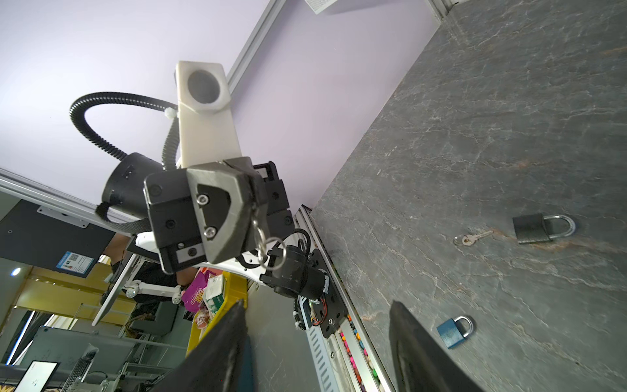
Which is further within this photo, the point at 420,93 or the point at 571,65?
the point at 420,93

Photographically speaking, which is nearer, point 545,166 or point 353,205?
point 545,166

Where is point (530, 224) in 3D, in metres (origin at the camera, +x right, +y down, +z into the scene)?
(0.257, 0.041, 0.265)

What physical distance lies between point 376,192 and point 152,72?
603mm

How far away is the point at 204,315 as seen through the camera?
81.8 cm

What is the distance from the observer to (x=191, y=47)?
21.10 inches

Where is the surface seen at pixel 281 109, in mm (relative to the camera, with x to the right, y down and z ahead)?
(-103, -217, 641)

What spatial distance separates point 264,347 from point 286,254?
1.029ft

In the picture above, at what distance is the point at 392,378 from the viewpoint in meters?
0.078

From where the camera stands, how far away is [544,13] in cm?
38.9

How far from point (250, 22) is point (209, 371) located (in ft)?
2.190

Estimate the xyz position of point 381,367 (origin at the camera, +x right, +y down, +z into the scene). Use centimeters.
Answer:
(9.9, 25.9, 34.0)

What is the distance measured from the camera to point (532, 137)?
0.317 m

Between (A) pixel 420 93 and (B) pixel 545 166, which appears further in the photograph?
(A) pixel 420 93

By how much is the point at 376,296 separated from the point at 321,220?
0.288 metres

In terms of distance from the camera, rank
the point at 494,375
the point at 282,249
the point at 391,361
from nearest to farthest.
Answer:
the point at 391,361
the point at 494,375
the point at 282,249

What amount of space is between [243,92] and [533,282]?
2.177ft

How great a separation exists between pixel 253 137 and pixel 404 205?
452mm

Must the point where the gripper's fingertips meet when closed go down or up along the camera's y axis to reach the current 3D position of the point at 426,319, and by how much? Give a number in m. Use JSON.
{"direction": "down", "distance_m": 0.128}

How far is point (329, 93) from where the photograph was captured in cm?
66.4

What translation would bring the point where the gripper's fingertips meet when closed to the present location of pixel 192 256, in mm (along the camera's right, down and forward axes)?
(-93, -2, 71)

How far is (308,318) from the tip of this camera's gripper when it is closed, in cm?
47.2

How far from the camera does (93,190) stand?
0.584 metres

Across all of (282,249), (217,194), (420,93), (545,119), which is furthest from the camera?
(420,93)

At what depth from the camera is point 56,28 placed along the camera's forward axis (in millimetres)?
460

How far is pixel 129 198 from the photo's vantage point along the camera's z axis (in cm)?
20.5

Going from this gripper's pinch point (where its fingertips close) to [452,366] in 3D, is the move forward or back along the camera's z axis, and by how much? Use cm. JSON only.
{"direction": "back", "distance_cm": 3.6}
